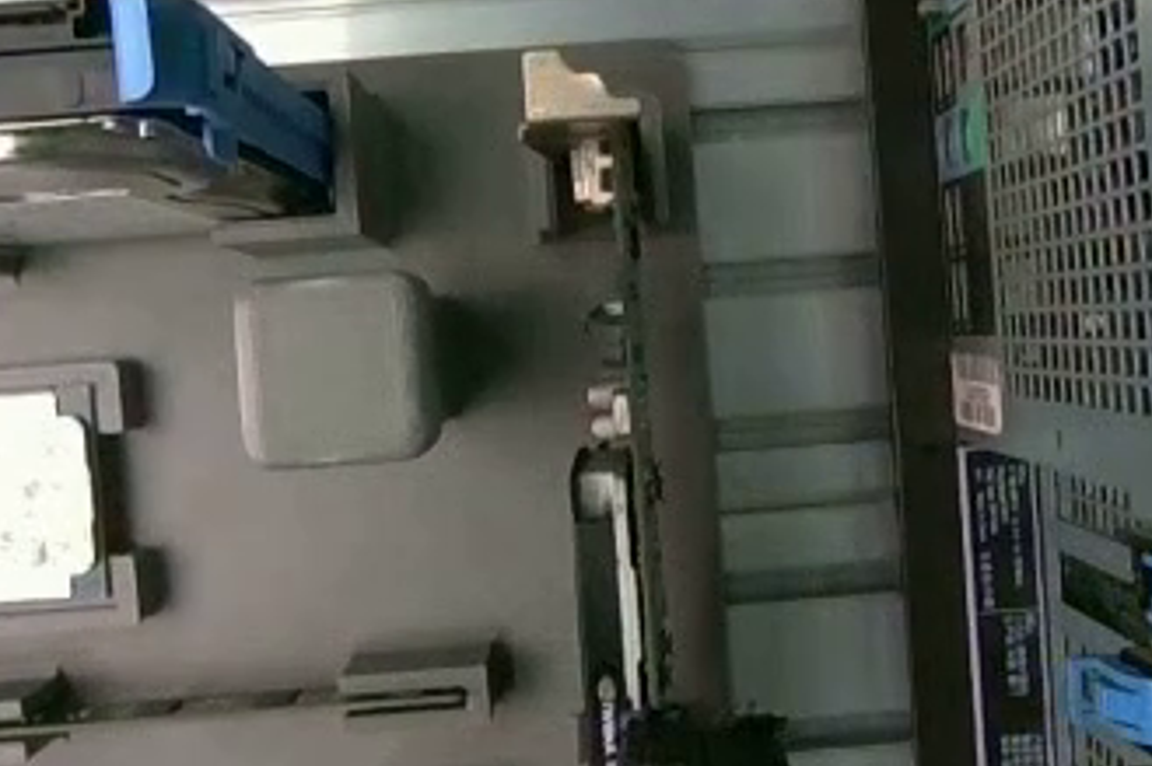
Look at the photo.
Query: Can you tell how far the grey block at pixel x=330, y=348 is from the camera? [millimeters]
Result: 207 millimeters
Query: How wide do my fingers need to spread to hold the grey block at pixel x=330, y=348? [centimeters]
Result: 3.0 centimeters
